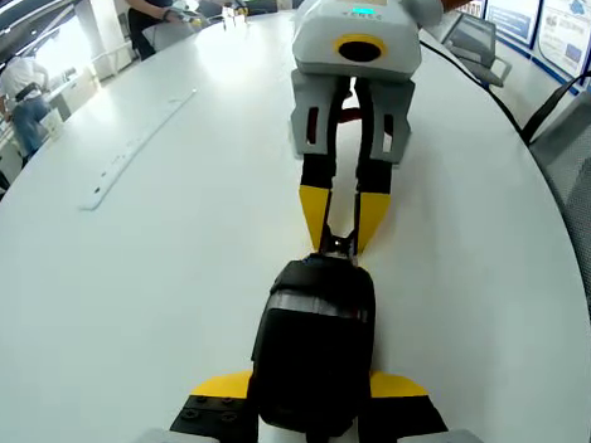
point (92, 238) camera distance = 10 in.
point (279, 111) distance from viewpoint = 14 in.
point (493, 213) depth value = 8 in.
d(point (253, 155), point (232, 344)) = 8 in.
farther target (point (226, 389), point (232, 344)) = Point (232, 344).
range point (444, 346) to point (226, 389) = 6 in.
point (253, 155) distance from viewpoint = 11 in.
